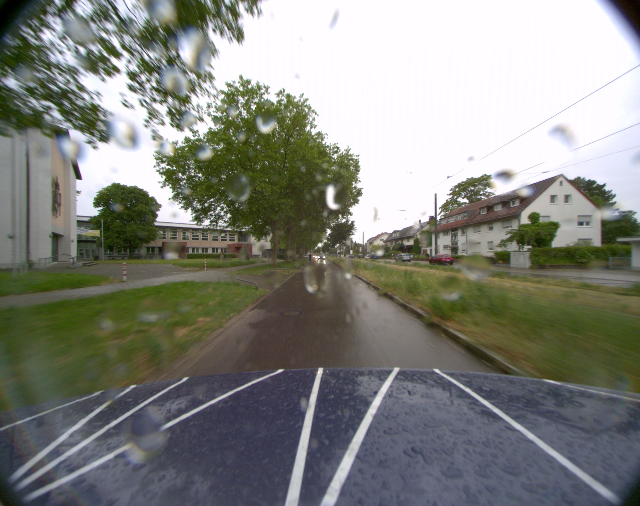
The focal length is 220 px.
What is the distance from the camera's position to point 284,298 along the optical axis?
868 cm

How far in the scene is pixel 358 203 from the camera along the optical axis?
29227 millimetres

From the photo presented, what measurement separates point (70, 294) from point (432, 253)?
56890 mm

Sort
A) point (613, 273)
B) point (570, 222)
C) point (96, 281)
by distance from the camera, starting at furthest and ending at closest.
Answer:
point (570, 222)
point (613, 273)
point (96, 281)

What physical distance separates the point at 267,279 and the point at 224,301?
7.11m

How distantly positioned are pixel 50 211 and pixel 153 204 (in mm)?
27643

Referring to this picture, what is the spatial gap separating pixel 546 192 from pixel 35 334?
4109 centimetres

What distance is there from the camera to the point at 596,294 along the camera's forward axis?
8642 mm

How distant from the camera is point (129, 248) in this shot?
51.0 m

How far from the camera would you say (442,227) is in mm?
45173

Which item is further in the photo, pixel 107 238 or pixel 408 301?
pixel 107 238

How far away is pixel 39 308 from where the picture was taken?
238 inches

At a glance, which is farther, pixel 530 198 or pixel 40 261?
pixel 530 198

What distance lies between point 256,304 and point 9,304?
699 centimetres

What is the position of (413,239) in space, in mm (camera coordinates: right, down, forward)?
(24387, -4318, 59179)

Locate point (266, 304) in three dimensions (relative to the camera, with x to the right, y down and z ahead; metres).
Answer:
(-1.90, 1.66, 7.74)

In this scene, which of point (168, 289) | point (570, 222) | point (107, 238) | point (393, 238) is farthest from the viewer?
point (393, 238)

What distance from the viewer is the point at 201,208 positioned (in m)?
24.3

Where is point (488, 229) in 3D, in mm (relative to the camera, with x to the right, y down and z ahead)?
(24604, -3880, 33065)

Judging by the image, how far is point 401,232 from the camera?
70585 millimetres

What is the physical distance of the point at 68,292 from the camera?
336 inches

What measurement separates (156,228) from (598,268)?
61979 mm

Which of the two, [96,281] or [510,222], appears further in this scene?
[510,222]
